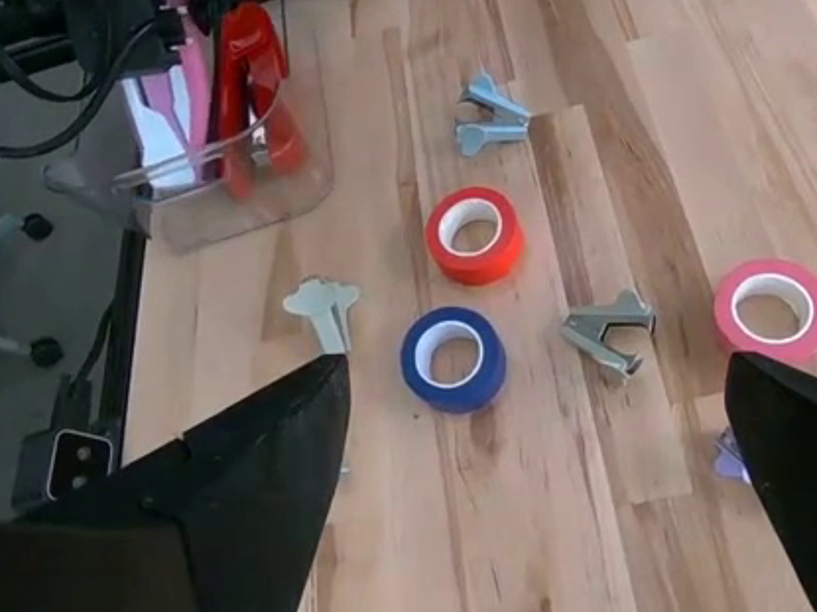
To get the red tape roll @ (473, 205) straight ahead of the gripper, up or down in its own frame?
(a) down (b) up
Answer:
a
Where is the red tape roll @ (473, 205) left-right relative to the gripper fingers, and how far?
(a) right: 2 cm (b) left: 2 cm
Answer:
b
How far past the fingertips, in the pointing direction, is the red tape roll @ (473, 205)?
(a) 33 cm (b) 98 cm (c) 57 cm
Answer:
a
